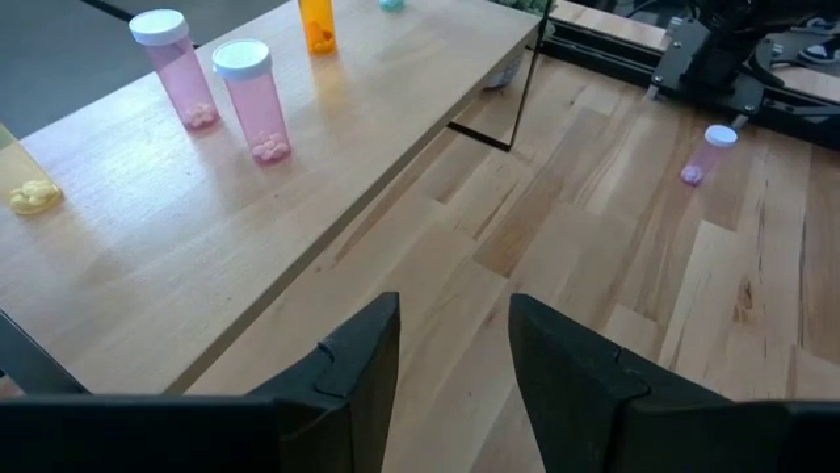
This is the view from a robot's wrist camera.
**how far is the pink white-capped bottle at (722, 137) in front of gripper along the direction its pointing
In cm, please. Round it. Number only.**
32

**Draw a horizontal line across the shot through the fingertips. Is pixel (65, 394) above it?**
no

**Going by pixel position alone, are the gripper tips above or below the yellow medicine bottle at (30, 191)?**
below

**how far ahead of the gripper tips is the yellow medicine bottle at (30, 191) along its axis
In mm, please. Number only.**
112

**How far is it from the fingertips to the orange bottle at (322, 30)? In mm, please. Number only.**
277

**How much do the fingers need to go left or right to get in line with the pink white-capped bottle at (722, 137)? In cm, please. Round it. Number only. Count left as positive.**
-28

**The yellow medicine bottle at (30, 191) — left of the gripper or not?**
yes

